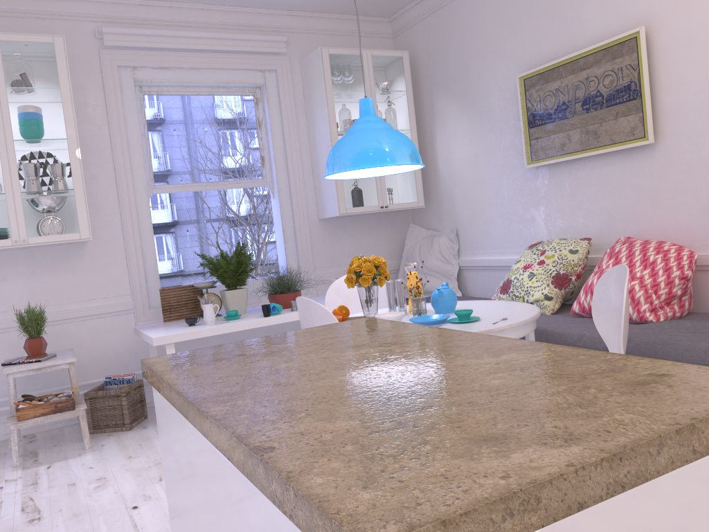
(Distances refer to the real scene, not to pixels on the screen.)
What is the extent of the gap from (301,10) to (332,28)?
1.12 feet

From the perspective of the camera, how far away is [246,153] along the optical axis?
16.5 ft

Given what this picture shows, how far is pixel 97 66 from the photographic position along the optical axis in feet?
14.3

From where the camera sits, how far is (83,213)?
3.95 m

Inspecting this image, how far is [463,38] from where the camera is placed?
4.68 m

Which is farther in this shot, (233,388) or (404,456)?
(233,388)

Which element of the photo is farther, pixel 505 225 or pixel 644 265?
pixel 505 225

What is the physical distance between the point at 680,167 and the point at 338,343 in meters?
2.65

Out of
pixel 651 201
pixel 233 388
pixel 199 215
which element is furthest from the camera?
pixel 199 215

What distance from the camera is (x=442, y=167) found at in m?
5.12

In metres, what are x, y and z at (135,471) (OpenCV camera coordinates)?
(-1.13, 1.06, 3.16)

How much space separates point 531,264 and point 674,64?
4.39ft

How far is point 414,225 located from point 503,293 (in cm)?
159

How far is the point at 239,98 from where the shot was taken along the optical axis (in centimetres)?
500

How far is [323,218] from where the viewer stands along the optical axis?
201 inches

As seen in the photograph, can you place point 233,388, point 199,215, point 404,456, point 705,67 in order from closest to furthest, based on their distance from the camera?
1. point 404,456
2. point 233,388
3. point 705,67
4. point 199,215

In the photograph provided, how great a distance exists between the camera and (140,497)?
2.82 metres

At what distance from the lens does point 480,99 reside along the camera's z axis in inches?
181

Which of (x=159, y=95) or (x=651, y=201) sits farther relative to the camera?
(x=159, y=95)

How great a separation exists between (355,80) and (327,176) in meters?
1.73

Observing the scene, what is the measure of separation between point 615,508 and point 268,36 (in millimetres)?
4761

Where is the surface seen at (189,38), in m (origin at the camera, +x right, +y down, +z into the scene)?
(-1.23, -1.70, 4.58)

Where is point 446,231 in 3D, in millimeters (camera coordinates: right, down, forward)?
(779, -289, 5172)
